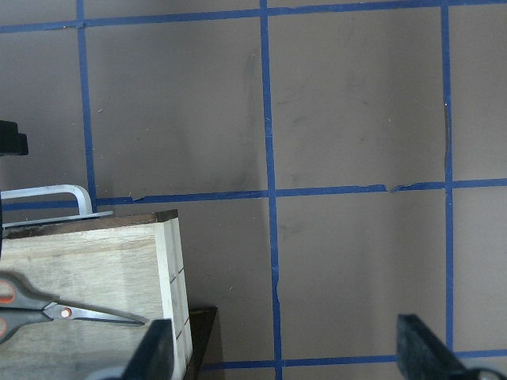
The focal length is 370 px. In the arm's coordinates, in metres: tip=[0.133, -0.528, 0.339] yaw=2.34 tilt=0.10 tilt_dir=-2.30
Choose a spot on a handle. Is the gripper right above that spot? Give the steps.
Handle: pixel (13, 318)
Going straight down, the gripper lands at: (268, 231)
Gap right in the image ≈ -0.265 m
Gap up in the image ≈ -0.069 m
Image right, in the arm's axes = (cos(yaw), sin(yaw)) = (cos(2.34), sin(2.34)) = (-0.696, 0.718)
Image up, in the arm's axes = (-sin(yaw), cos(yaw)) = (-0.718, -0.696)
Move = gap right × image right + gap up × image up = -0.265 × (-0.696, 0.718) + (-0.069) × (-0.718, -0.696) = (0.234, -0.142) m
New position = tip + move = (0.133, -0.528) + (0.234, -0.142) = (0.367, -0.670) m
Distance to move = √(0.234² + (-0.142)²) = 0.274 m
Lined up (within 0.02 m)? 0.274 ≥ 0.02, so no
